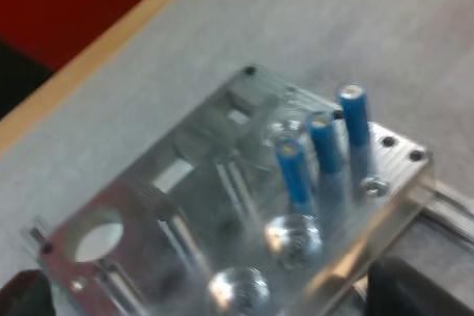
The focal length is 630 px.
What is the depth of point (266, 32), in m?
0.66
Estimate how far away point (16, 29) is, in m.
1.03
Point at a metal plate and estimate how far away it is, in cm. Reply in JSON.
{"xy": [213, 266], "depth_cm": 42.4}
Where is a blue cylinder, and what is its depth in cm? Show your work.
Position in the image: (351, 94)
Edge pixels: (343, 117), (368, 113)
Apparent span = √((368 − 343)² + (117 − 113)²) = 25 px
Actual span ≈ 1.7 cm
Depth = focal length × actual span / apparent span = 630 × 1.7 / 25 = 42.8 cm
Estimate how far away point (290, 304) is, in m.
0.39
